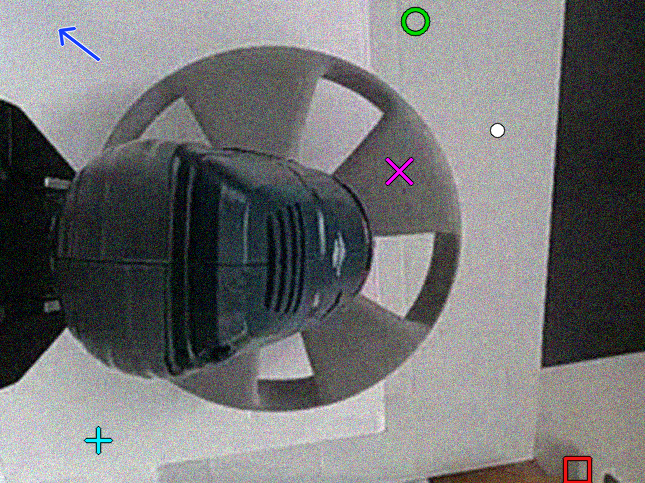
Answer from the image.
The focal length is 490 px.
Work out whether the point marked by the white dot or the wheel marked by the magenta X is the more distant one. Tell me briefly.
Probably the point marked by the white dot.
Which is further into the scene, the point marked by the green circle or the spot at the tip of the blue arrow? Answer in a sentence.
The point marked by the green circle lies farther out.
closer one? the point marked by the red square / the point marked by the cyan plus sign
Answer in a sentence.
Pretty sure it's the point marked by the cyan plus sign.
